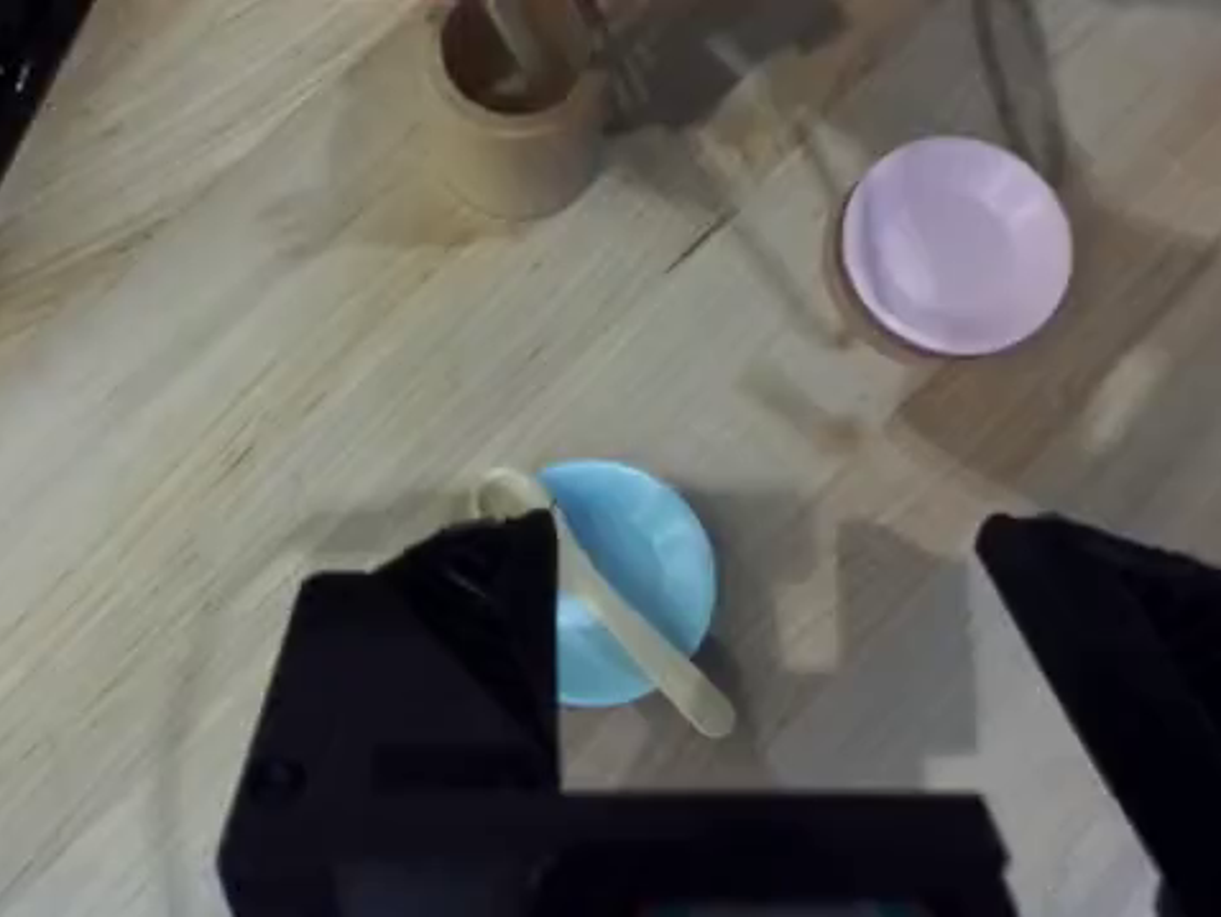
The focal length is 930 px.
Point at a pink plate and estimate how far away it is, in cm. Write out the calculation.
Position in the image: (954, 246)
Opposite edges: (841, 246), (1071, 246)
Span in pixels = 1071 - 841 = 230 px
Physical span ≈ 8.0 cm
Distance = focal length · physical span / span in pixels = 930 · 8.0 / 230 = 32.3 cm
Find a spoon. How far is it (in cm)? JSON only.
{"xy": [601, 604], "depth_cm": 29.0}
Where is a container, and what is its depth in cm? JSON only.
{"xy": [512, 131], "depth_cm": 27.5}
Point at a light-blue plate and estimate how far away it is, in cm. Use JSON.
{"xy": [642, 550], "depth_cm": 30.6}
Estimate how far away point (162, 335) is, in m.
0.322
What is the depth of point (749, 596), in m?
0.311
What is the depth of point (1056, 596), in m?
0.151
